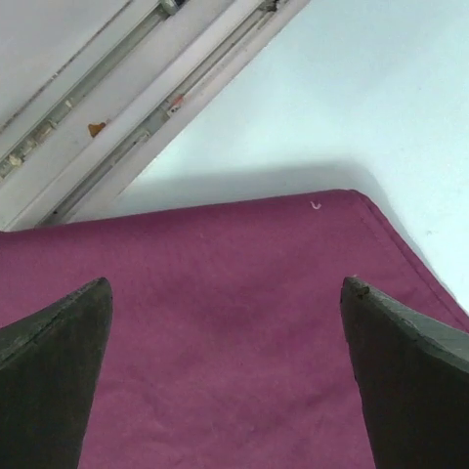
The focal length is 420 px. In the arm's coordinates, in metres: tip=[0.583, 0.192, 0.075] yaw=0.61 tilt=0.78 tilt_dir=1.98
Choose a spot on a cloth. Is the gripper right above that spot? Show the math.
Cloth: at (226, 393)
Going straight down, the gripper lands at: (206, 261)
Gap right in the image: about 0.009 m
Gap up in the image: about -0.069 m
Image right, in the arm's axes = (cos(yaw), sin(yaw)) = (cos(0.61), sin(0.61)) = (0.820, 0.573)
Image up, in the arm's axes = (-sin(yaw), cos(yaw)) = (-0.573, 0.820)
Move = gap right * image right + gap up * image up = 0.009 * (0.820, 0.573) + (-0.069) * (-0.573, 0.820) = (0.047, -0.051) m
New position = tip + move = (0.583, 0.192) + (0.047, -0.051) = (0.630, 0.141) m
Length of the move = sqrt(0.047^2 + (-0.051)^2) = 0.069 m
Lined up (within 0.02 m)? 0.069 >= 0.02, so no
